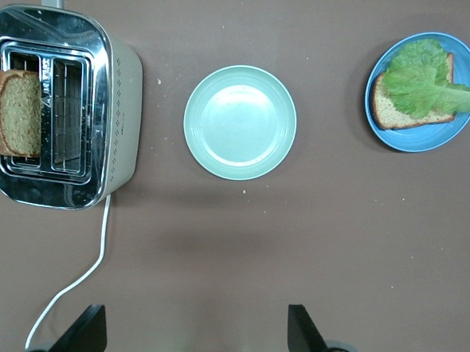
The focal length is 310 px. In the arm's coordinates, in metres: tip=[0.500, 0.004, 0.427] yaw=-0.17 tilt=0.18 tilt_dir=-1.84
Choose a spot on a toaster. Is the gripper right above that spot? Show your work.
Toaster: at (90, 73)
Spot straight below the gripper: (216, 166)
Gap right in the image: about -0.148 m
Gap up in the image: about 0.148 m
Image right, in the arm's axes = (cos(yaw), sin(yaw)) = (cos(-0.17), sin(-0.17)) = (0.986, -0.169)
Image up, in the arm's axes = (-sin(yaw), cos(yaw)) = (0.169, 0.986)
Move = gap right * image right + gap up * image up = -0.148 * (0.986, -0.169) + 0.148 * (0.169, 0.986) = (-0.121, 0.171) m
Goal = tip + move = (0.500, 0.004) + (-0.121, 0.171) = (0.379, 0.175) m
Distance to move = sqrt((-0.121)^2 + 0.171^2) = 0.209 m
Lined up (within 0.02 m)? 0.209 >= 0.02, so no
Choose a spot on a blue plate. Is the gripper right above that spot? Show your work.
Blue plate: at (240, 115)
Spot straight below the gripper: (216, 166)
Gap right in the image: about 0.046 m
Gap up in the image: about 0.093 m
Image right, in the arm's axes = (cos(yaw), sin(yaw)) = (cos(-0.17), sin(-0.17)) = (0.986, -0.169)
Image up, in the arm's axes = (-sin(yaw), cos(yaw)) = (0.169, 0.986)
Move = gap right * image right + gap up * image up = 0.046 * (0.986, -0.169) + 0.093 * (0.169, 0.986) = (0.061, 0.084) m
Goal = tip + move = (0.500, 0.004) + (0.061, 0.084) = (0.561, 0.088) m
Distance to move = sqrt(0.061^2 + 0.084^2) = 0.104 m
Lined up (within 0.02 m)? 0.104 >= 0.02, so no
